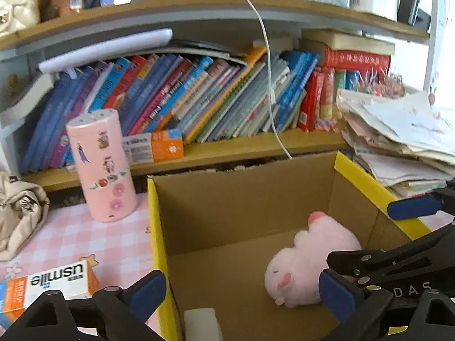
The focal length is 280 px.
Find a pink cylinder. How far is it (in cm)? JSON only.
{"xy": [102, 168], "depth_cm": 35.4}
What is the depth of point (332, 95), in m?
0.584
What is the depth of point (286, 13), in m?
0.427
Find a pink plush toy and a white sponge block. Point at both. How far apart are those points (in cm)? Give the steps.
Pink plush toy: at (307, 266), depth ~ 26.2 cm
White sponge block: at (203, 328), depth ~ 22.4 cm
Gap in the image plane ~ 10.9 cm
Depth gap = 26.2 - 22.4 = 3.8 cm
Straight-line distance = sqrt(gap in the image plane**2 + depth gap**2) = sqrt(10.9**2 + 3.8**2) = 11.5 cm
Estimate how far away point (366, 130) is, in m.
0.444
